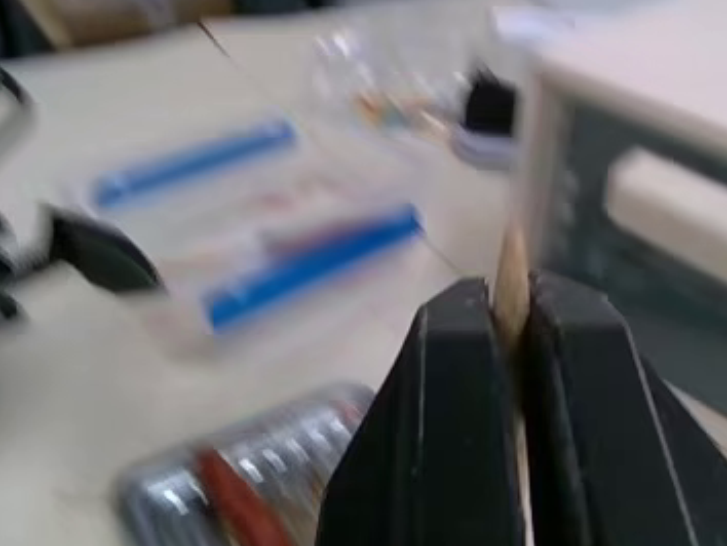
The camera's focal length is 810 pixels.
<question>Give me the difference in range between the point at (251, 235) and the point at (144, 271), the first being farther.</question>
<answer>19.4 cm</answer>
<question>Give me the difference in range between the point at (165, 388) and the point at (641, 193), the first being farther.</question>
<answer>17.4 cm</answer>
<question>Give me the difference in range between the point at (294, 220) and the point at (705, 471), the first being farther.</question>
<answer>54.8 cm</answer>
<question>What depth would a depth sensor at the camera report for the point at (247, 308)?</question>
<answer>49.1 cm</answer>
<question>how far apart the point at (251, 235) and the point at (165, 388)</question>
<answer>14.9 cm</answer>
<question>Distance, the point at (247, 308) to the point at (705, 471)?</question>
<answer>43.8 cm</answer>
